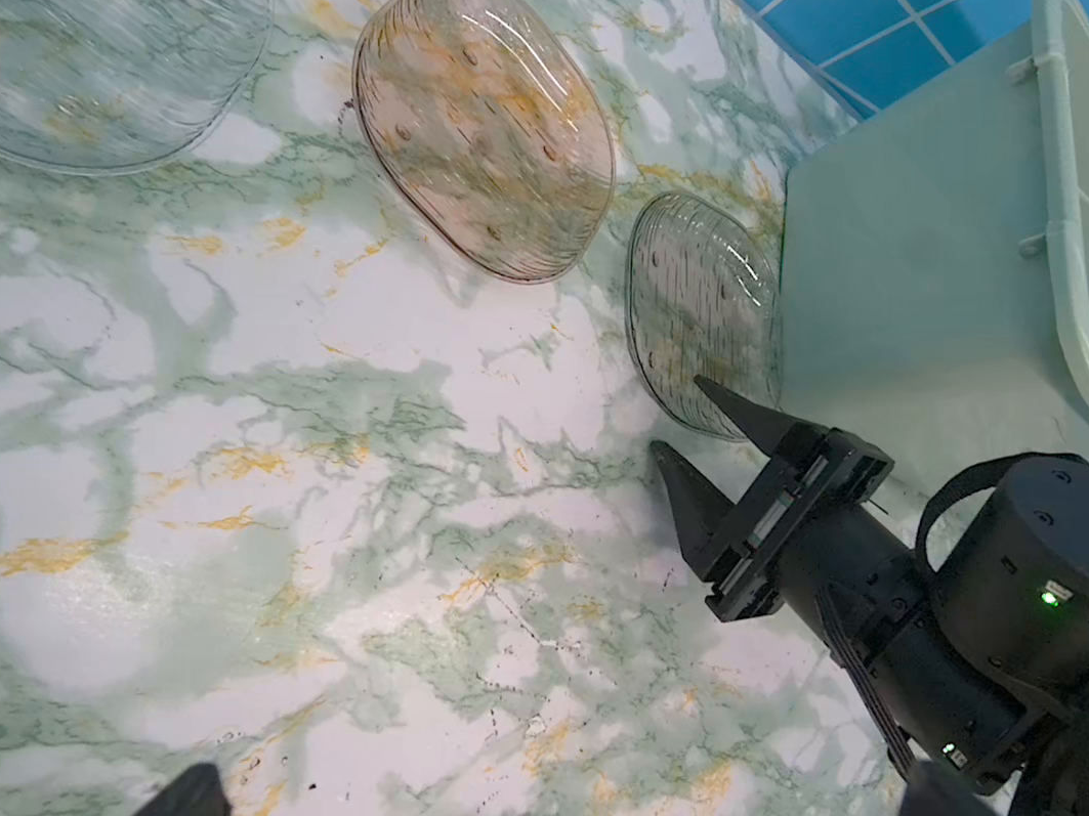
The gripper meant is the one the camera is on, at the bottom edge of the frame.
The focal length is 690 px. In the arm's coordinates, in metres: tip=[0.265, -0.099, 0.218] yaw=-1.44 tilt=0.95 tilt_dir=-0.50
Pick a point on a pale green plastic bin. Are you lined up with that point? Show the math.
Pale green plastic bin: pixel (999, 304)
Going straight down, the gripper lands at: (195, 677)
Offset right in the picture ≈ 0.339 m
Offset up in the picture ≈ 0.166 m
Picture right, in the arm's axes = (cos(yaw), sin(yaw)) = (cos(-1.44), sin(-1.44)) = (0.130, -0.991)
Picture up, in the arm's axes = (-sin(yaw), cos(yaw)) = (0.991, 0.130)
Move = offset right × picture right + offset up × picture up = 0.339 × (0.130, -0.991) + 0.166 × (0.991, 0.130) = (0.209, -0.314) m
New position = tip + move = (0.265, -0.099) + (0.209, -0.314) = (0.474, -0.413) m
Distance to move = √(0.209² + (-0.314)²) = 0.377 m
Lined up (within 0.02 m)? 0.377 ≥ 0.02, so no
